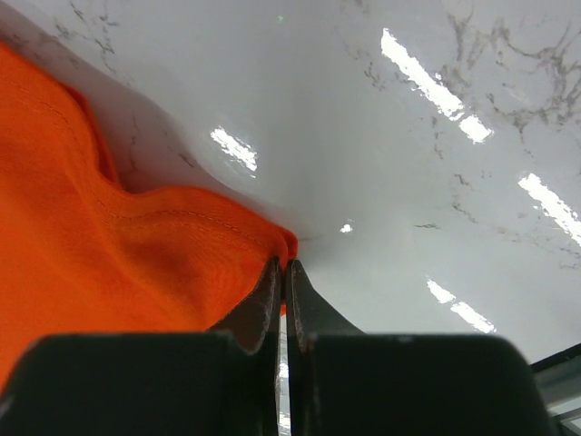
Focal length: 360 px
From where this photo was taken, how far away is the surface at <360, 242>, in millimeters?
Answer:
Roughly 141 millimeters.
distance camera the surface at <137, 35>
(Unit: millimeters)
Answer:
Roughly 105 millimeters.
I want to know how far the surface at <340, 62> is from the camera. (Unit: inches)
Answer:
Roughly 4 inches.
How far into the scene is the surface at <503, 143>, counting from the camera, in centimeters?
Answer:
Roughly 11 centimeters.
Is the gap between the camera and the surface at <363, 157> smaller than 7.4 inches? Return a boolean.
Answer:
True
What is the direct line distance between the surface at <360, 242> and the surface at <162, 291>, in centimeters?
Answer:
Roughly 9 centimeters.
